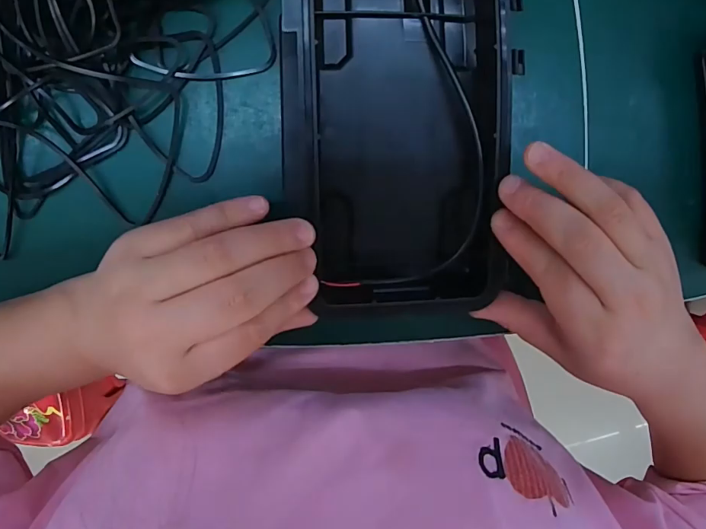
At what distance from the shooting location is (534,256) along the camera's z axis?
202 mm

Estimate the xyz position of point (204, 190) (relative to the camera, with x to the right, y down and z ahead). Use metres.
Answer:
(-0.085, -0.042, 0.256)

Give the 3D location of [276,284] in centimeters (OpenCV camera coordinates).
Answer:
(-3.1, 0.9, 19.1)

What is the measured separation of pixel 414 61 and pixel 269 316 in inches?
5.74

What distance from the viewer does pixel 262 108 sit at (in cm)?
24.7

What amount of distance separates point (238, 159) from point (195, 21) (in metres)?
0.086

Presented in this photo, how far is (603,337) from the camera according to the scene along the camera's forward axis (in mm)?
189

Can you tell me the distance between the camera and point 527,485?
197 mm

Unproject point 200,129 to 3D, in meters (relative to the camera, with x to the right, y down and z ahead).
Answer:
(-0.086, -0.075, 0.246)

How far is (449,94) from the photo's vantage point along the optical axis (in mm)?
234

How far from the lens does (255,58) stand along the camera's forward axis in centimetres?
23.9

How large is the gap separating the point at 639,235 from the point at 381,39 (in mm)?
160

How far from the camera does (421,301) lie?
0.782ft

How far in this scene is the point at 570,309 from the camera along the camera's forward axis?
19.5 centimetres

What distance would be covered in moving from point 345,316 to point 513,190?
10.3 cm

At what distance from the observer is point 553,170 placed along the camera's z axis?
0.194m
